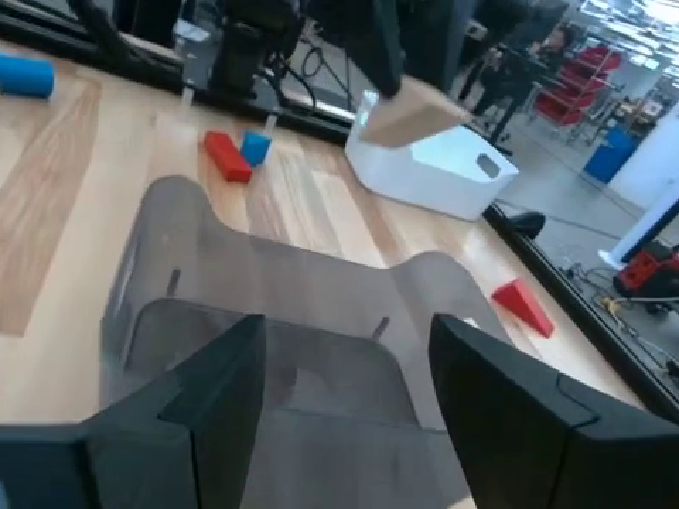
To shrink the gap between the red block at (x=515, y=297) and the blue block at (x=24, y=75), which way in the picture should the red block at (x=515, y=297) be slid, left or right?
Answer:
Left
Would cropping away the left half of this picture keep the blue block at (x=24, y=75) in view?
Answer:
No
